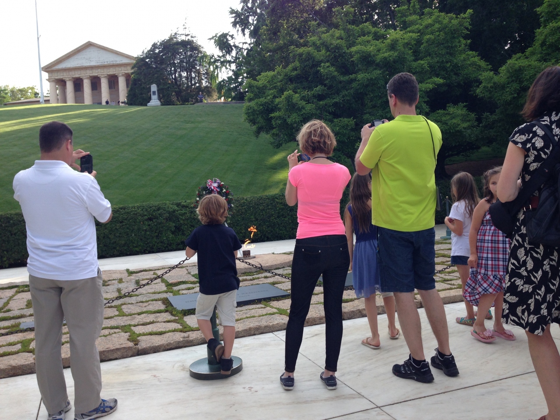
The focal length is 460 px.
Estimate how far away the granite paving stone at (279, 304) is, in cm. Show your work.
Edges: (269, 304), (290, 300)
Physical size ≈ 27.8 cm
Size in pixels = √((290 − 269)² + (304 − 300)²) = 21 px
Depth = focal length × physical size / size in pixels = 460 × 27.8 / 21 = 609.0 cm
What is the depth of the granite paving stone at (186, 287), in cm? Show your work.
Edges: (172, 288), (198, 284)
Physical size ≈ 40.4 cm
Size in pixels = √((198 − 172)² + (288 − 284)²) = 26 px
Depth = focal length × physical size / size in pixels = 460 × 40.4 / 26 = 714.8 cm
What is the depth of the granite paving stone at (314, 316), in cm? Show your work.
Edges: (314, 304), (314, 325)
Physical size ≈ 22.7 cm
Size in pixels = 325 − 304 = 21 px
Depth = focal length × physical size / size in pixels = 460 × 22.7 / 21 = 497.2 cm
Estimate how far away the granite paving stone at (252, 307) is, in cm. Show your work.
Edges: (235, 309), (264, 305)
Physical size ≈ 36.1 cm
Size in pixels = √((264 − 235)² + (309 − 305)²) = 29 px
Depth = focal length × physical size / size in pixels = 460 × 36.1 / 29 = 572.6 cm
